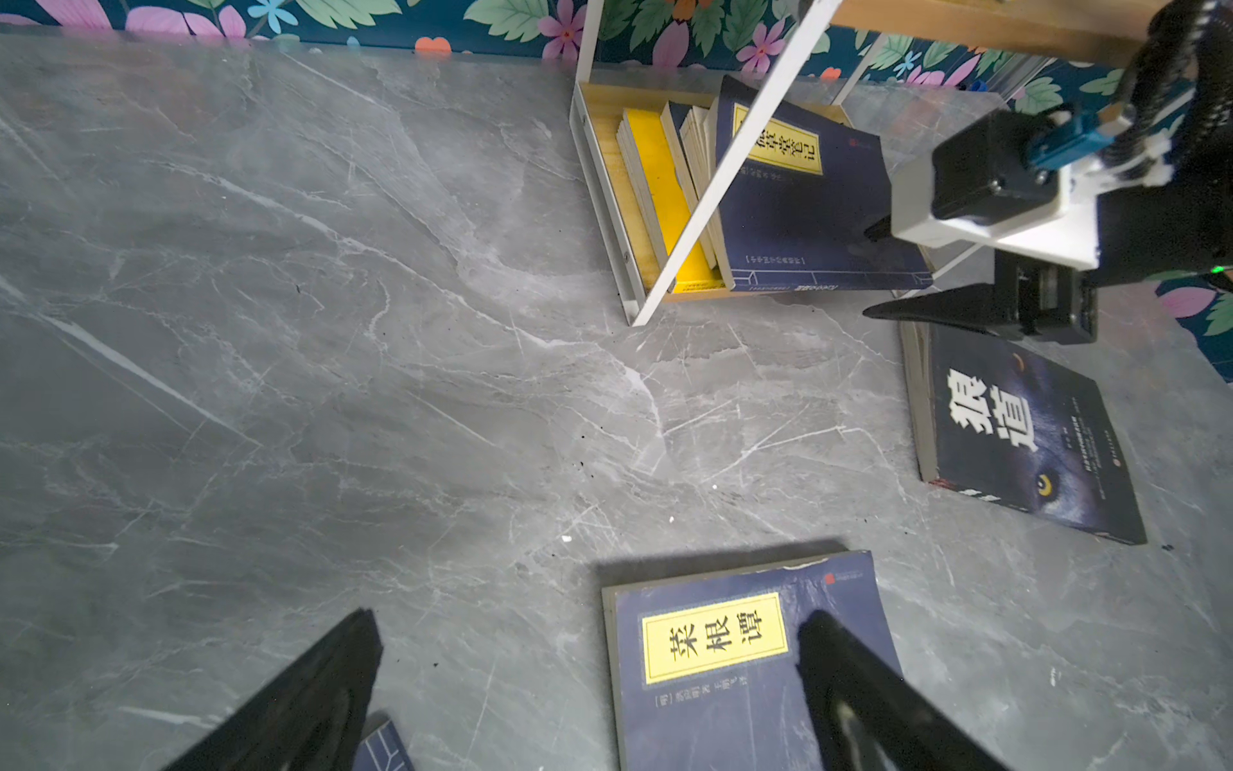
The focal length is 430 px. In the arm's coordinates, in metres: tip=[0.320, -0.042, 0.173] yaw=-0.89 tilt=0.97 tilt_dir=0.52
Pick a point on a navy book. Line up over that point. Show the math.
Navy book: pixel (803, 202)
Where the gripper would land: (529, 629)
Error right in the image ≈ 0.162 m
Error up in the image ≈ 0.246 m
Image right, in the arm's axes = (cos(yaw), sin(yaw)) = (cos(-0.89), sin(-0.89)) = (0.629, -0.777)
Image up, in the arm's axes = (-sin(yaw), cos(yaw)) = (0.777, 0.629)
Move = error right * image right + error up * image up = 0.162 * (0.629, -0.777) + 0.246 * (0.777, 0.629) = (0.293, 0.029) m
Target = tip + move = (0.320, -0.042) + (0.293, 0.029) = (0.613, -0.013) m
Length of the move = sqrt(0.293^2 + 0.029^2) = 0.294 m
Lined up before the move (within 0.02 m)? 0.294 >= 0.02, so no
